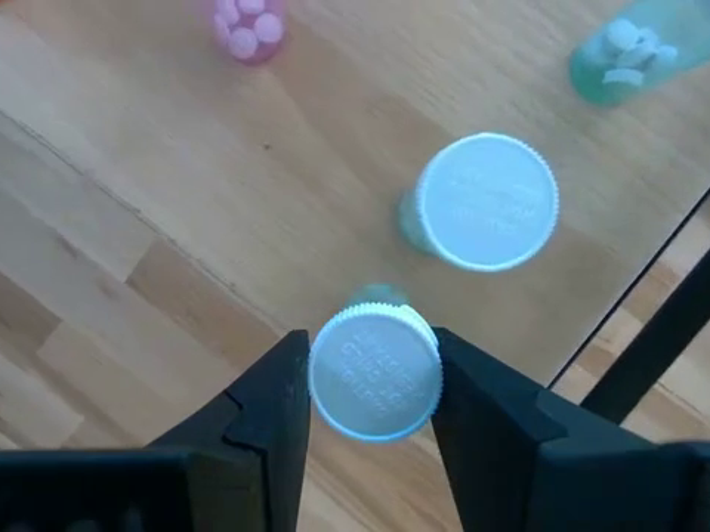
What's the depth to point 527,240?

9.2 centimeters or so.

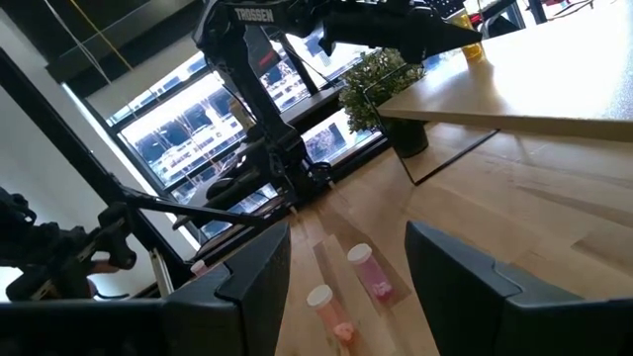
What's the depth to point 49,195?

297.9 centimeters or so.

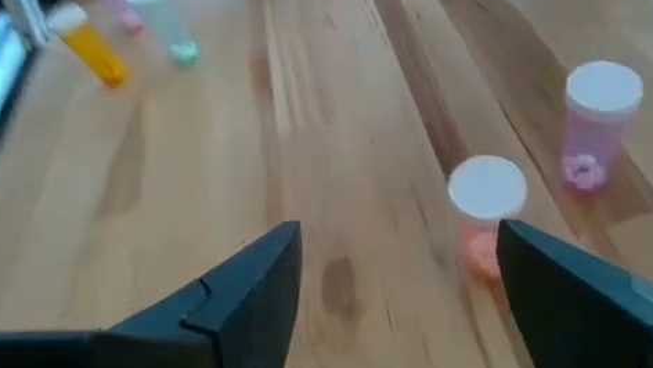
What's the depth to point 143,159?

31.5 centimeters or so.

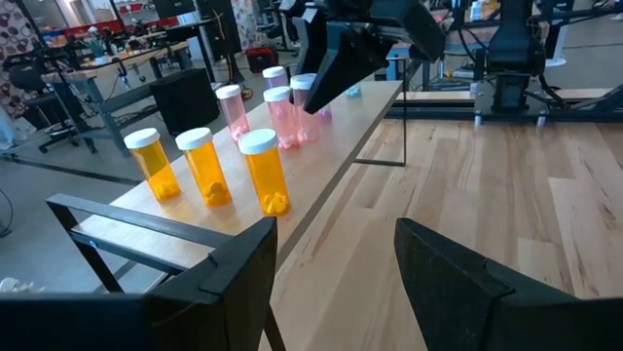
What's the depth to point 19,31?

307.3 centimeters or so.

